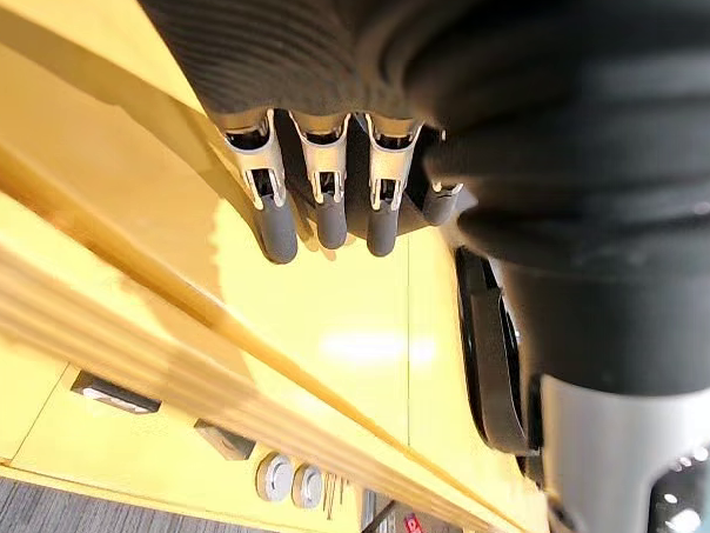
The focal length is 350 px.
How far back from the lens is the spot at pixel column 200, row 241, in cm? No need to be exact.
11 centimeters.

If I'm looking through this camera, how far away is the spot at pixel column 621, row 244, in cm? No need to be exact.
5 centimeters.

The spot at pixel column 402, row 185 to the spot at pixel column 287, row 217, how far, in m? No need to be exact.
0.04 meters.

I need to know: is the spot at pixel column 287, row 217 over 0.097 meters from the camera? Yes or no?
Yes.

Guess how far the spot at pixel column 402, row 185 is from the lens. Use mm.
131 millimeters.

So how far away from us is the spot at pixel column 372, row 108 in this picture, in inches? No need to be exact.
3 inches.

